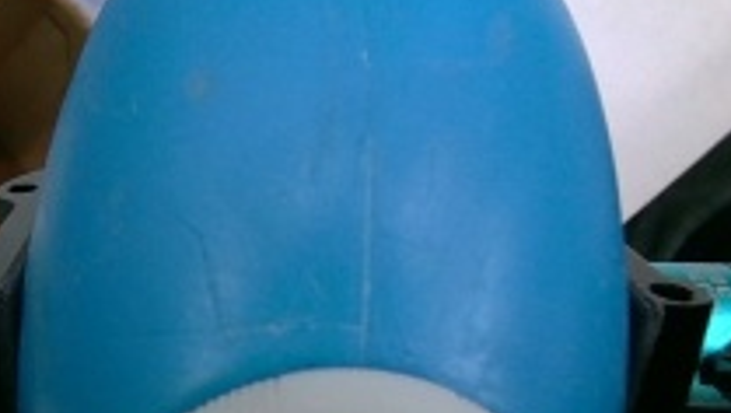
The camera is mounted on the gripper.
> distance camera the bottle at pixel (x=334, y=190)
About 7.3cm
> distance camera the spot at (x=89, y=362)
About 7.0cm
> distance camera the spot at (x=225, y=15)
About 7.8cm
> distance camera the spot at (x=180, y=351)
About 6.8cm
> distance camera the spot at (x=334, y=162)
About 7.4cm
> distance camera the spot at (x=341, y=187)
About 7.3cm
